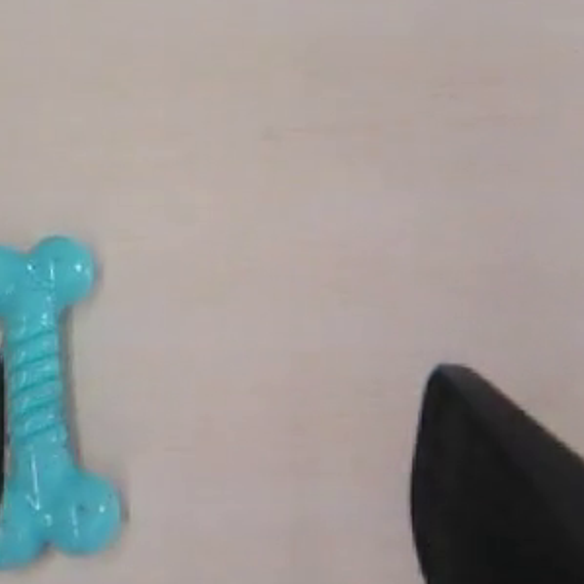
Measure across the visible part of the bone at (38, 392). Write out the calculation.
Physical size: about 12.5 cm
Opposite edges: (24, 251), (55, 548)
Size in pixels = sqrt((55 - 24)^2 + (548 - 251)^2) = 299 px
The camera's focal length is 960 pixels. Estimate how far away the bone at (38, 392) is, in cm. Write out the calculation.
Depth = focal length * physical size / size in pixels = 960 * 12.5 / 299 = 40.1 cm
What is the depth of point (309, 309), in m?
0.46
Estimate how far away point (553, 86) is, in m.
0.52
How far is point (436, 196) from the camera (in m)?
0.49
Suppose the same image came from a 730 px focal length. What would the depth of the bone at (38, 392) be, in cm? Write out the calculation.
Depth = focal length * physical size / size in pixels = 730 * 12.5 / 299 = 30.5 cm
